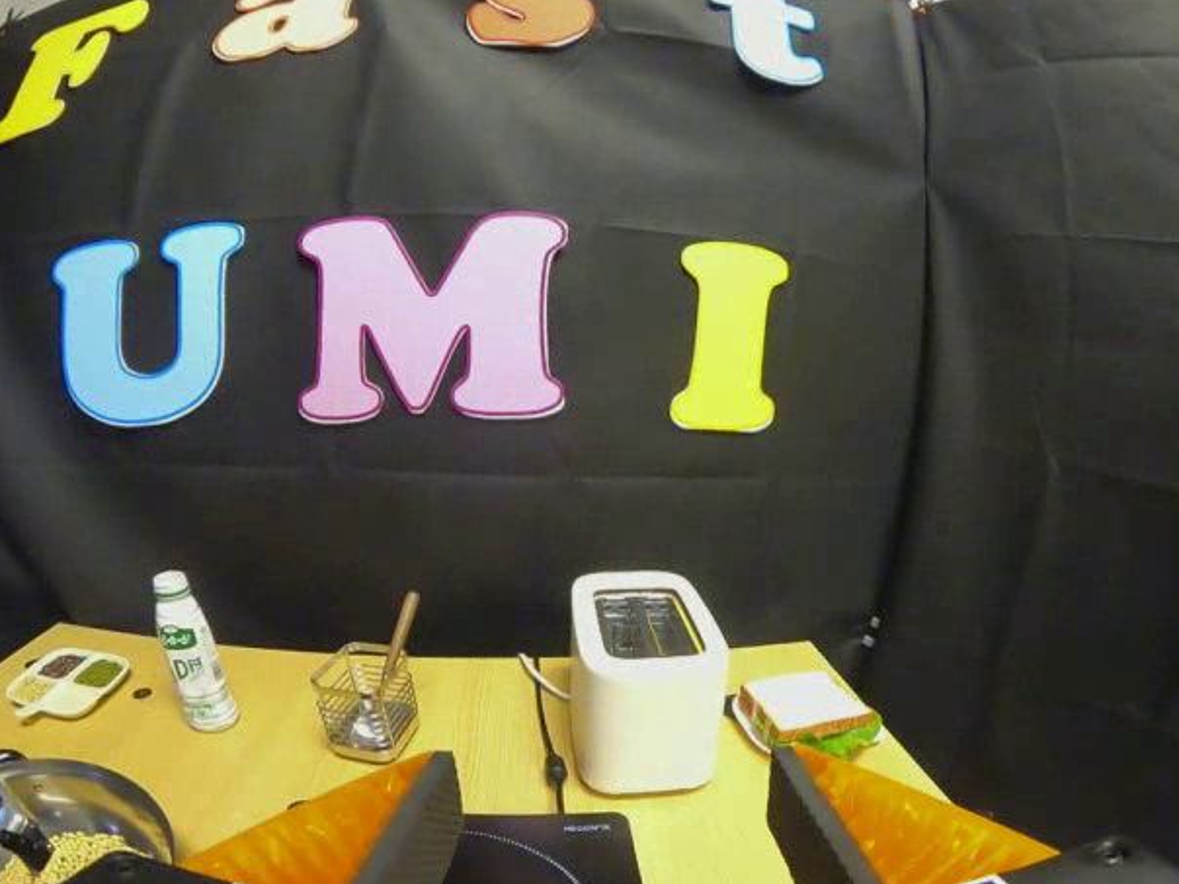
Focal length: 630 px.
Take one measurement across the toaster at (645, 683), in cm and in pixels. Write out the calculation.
Physical size ~ 13.0 cm
Endpoints: (569, 683), (727, 683)
Apparent size = 727 - 569 = 158 px
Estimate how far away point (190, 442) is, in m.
0.77
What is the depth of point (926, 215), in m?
0.95
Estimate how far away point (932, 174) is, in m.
0.92
